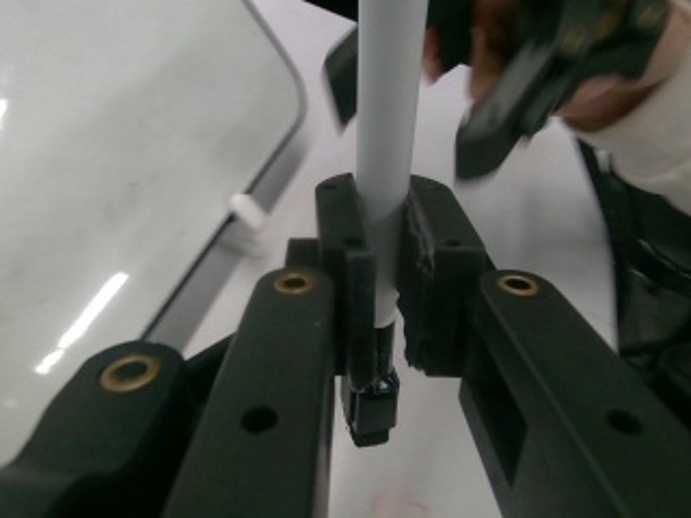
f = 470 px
Q1. Depth estimate for point (335, 482), please. Reply in plain English.
A1. The distance between the lens and point (335, 482) is 197 mm.

Q2. So is point (381, 162) further from the camera than 60 mm, would you say? Return a boolean.
A2. true

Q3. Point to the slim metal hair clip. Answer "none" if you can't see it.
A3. none

Q4. Point to the white-barrelled marker. Answer "none" if you can't see it.
A4. (389, 108)

